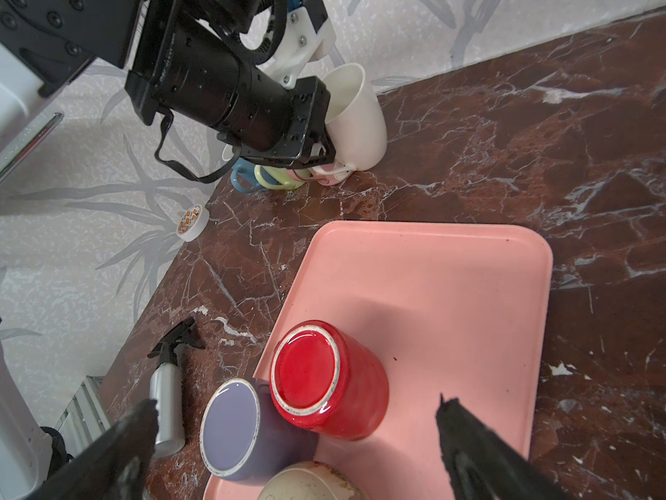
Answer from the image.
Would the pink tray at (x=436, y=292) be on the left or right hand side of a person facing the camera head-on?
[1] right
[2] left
2
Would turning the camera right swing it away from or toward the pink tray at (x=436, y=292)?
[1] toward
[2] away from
1
